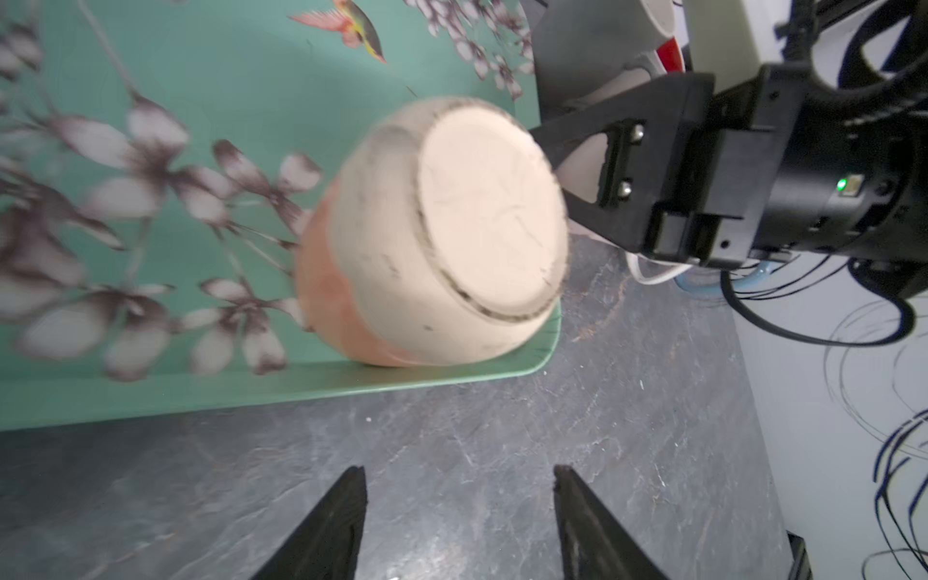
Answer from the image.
- end effector advance needed to reach the mug @ [433, 250]: 0.7 inches
- TCP lateral offset to the tray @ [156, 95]: left: 4.9 inches
- forward distance from the gripper tips along the tool axis to the tray: 3.5 inches
- sideways move to the mug @ [433, 250]: left: 0.3 inches
